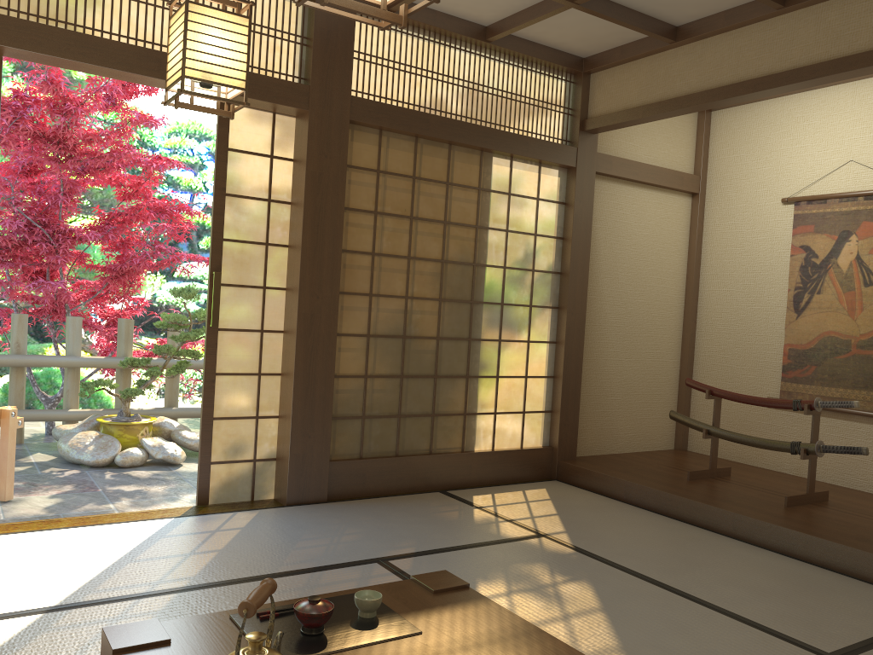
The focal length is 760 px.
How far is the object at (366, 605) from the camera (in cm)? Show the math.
Edge pixels: (368, 589), (368, 618)
Real size ~ 7.7 cm
Size in the image = 618 - 589 = 29 px
Depth = focal length * real size / size in the image = 760 * 7.7 / 29 = 201.8 cm
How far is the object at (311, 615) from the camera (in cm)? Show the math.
Edge pixels: (293, 607), (334, 607)
Real size ~ 10.2 cm
Size in the image = 334 - 293 = 41 px
Depth = focal length * real size / size in the image = 760 * 10.2 / 41 = 189.1 cm
